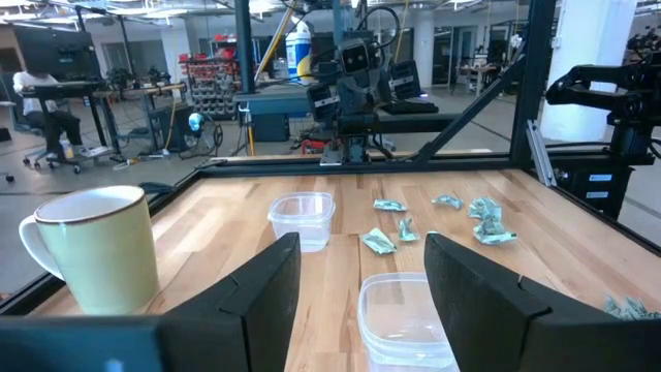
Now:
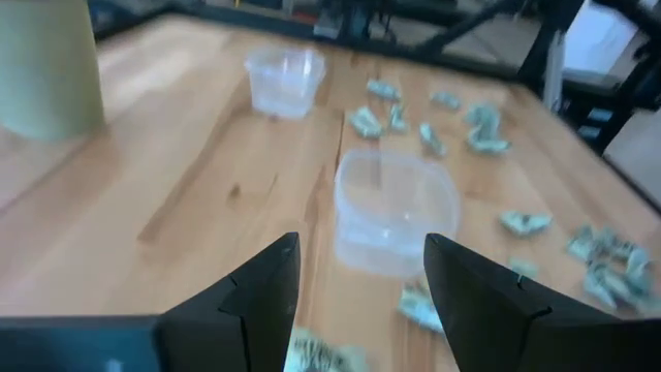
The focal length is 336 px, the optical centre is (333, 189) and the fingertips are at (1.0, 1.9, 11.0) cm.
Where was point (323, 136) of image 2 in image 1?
[344, 262]
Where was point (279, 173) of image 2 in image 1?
[310, 306]
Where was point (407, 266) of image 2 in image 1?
[443, 369]
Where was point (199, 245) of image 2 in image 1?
out of view
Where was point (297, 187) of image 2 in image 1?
[329, 317]
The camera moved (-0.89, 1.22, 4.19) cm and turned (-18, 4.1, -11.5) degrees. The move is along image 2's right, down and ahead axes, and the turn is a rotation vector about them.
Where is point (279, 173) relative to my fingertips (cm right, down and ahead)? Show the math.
Match in image 1: (310, 306)
Lens distortion: small, but the point shifts too little to triangulate reliably
Estimated depth ≈ 25.3 cm
Right of the camera = (x - centre x) * depth / focal length = (279 - 333) * 25.3 / 336 = -4.1 cm
Down from the camera = (y - centre y) * depth / focal length = (173 - 189) * 25.3 / 336 = -1.2 cm
From the fingertips = (right, down, depth) - fingertips = (-4.1, -1.2, 25.3) - (1.0, 1.9, 11.0) = (-5.1, -3.1, 14.3) cm
Between the fingers? no
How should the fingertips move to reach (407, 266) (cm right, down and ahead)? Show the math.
Match in image 1: (443, 369)
Lens distortion: small
Corrected for the turn = (443, 369) rotated by (18, -4.1, 11.5) degrees = (383, 261)
Shift in x = 383 - 407 = -24 px
Pixels from centre = 383 - 333 = 50 px
Depth = (focal length * move right - pixels from centre * move ahead) / shift = (336 * (-0.89) - 50 * 4.19) / (-24) = (-299.04 - 209.5) / (-24) = -508.54 / (-24) = 21.2 cm
Right of the camera = (x - centre x) * depth / focal length = (407 - 333) * 21.2 / 336 = 4.7 cm
Down from the camera = (y - centre y) * depth / focal length = (266 - 189) * 21.2 / 336 = 4.9 cm
From the fingertips = (right, down, depth) - fingertips = (4.7, 4.9, 21.2) - (1.0, 1.9, 11.0) = (3.7, 3.0, 10.2) cm
Between the fingers? no
